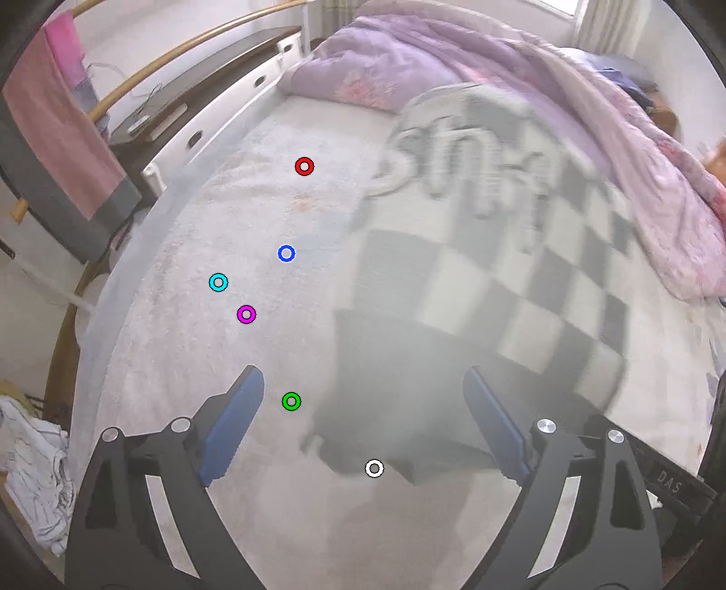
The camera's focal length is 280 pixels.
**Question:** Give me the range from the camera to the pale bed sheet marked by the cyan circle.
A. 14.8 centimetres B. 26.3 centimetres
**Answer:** B. 26.3 centimetres

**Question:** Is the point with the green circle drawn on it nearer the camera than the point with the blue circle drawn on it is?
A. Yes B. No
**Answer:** A. Yes

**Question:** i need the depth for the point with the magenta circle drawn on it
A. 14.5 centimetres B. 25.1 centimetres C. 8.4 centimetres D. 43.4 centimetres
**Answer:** B. 25.1 centimetres

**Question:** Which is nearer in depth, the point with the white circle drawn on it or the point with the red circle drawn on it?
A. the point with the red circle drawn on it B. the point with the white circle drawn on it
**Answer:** B. the point with the white circle drawn on it

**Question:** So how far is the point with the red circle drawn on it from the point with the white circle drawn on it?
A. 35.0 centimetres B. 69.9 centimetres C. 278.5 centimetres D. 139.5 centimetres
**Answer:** A. 35.0 centimetres

